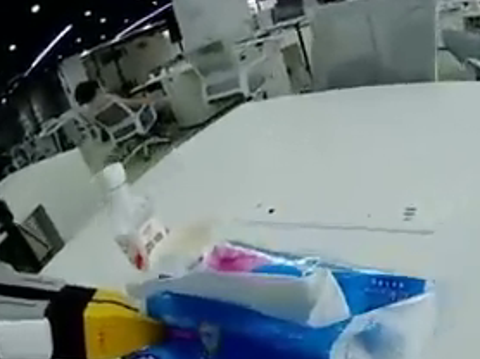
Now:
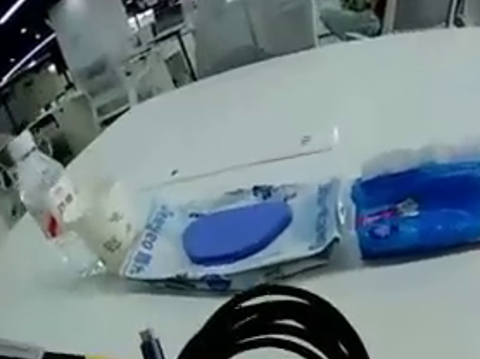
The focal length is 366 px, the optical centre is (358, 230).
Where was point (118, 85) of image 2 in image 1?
[230, 67]
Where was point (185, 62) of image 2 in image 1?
[302, 56]
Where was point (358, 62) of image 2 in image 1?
[475, 108]
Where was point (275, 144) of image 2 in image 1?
[377, 206]
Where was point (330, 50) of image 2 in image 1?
[448, 88]
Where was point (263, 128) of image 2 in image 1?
[367, 180]
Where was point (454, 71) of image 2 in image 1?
out of view
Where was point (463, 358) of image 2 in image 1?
out of view
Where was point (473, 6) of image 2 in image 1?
out of view
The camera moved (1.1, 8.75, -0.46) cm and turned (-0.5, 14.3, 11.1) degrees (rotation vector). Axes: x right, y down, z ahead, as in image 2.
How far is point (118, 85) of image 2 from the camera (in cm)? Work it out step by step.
Match in image 1: (230, 67)
Lens distortion: too large to triangulate
Estimated depth: about 240.1 cm
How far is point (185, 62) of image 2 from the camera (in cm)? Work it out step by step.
Match in image 1: (302, 56)
Lens distortion: too large to triangulate
Estimated depth: about 336.5 cm
